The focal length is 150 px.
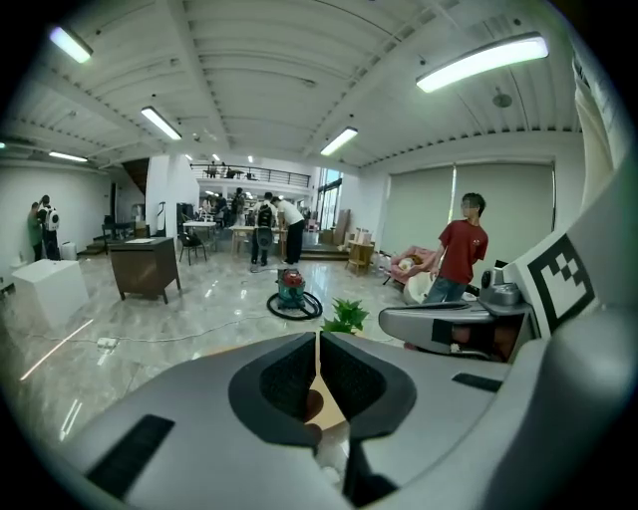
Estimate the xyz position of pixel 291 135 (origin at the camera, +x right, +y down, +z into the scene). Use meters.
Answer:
(-0.545, -2.615, 2.743)

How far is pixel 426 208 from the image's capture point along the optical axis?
266.5 cm

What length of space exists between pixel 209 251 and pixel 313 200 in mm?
4239

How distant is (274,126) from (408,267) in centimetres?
366.3

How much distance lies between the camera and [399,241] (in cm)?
330.3

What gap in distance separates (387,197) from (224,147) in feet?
14.305

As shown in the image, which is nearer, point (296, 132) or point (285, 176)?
point (296, 132)

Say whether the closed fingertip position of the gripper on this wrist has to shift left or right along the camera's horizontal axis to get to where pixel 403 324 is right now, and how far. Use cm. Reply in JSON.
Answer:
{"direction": "right", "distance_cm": 6.7}

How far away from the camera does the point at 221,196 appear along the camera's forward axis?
17.477 feet

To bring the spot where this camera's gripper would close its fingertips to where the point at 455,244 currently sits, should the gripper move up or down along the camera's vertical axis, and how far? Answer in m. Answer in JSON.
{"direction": "up", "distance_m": 0.166}

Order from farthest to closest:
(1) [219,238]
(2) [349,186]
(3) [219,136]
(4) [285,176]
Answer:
(4) [285,176]
(2) [349,186]
(1) [219,238]
(3) [219,136]

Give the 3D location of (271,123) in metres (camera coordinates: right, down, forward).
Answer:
(-0.849, -2.518, 2.235)

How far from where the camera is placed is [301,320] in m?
1.620

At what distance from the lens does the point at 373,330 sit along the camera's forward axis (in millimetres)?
1566

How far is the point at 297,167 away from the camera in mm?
5539

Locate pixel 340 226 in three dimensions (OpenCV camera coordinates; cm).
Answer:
(78.9, -98.7, 493.2)

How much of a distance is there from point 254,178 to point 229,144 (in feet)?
8.012

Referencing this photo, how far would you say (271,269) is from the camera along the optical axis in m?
2.959

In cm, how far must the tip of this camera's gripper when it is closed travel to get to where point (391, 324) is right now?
6.2

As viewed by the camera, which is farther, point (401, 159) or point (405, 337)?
point (401, 159)

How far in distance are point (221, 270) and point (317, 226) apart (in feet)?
14.300

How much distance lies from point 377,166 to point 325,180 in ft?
8.147

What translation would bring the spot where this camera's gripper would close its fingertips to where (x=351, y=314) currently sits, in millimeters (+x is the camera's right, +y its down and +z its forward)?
(149, 210, 538)

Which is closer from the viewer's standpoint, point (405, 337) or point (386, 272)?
point (405, 337)

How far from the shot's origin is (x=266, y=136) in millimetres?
2762

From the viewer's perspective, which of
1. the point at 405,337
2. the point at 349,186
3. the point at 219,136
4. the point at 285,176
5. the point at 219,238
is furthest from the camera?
the point at 285,176

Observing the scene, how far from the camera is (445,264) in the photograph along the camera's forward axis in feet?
4.090
